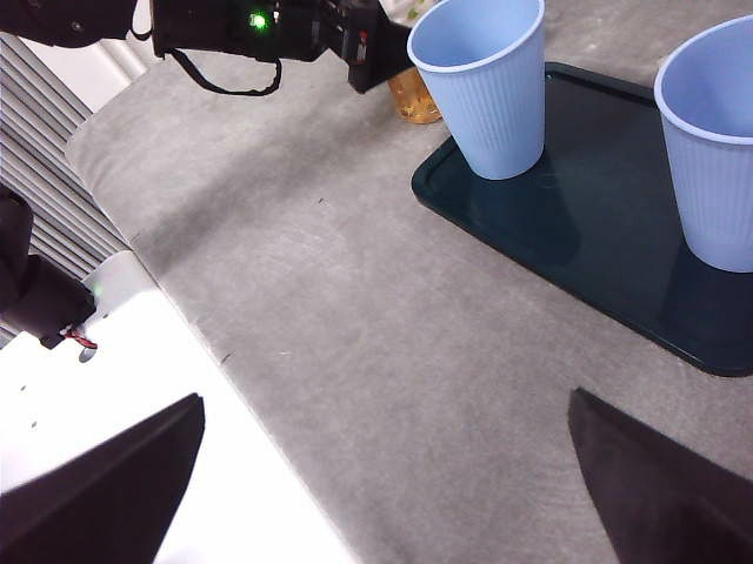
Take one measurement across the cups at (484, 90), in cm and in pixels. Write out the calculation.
Real span ≈ 7.3 cm
Edges: (428, 90), (544, 90)
Span in the image = 544 − 428 = 116 px
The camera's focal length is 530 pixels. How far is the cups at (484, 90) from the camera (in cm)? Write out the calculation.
Distance from the camera = focal length × real span ÷ span in the image = 530 × 7.3 ÷ 116 = 33.4 cm
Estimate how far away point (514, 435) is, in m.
0.29
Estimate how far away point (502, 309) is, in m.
0.33
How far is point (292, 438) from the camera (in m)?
0.34
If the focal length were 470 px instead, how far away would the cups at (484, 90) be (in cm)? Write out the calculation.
Distance from the camera = focal length × real span ÷ span in the image = 470 × 7.3 ÷ 116 = 29.6 cm
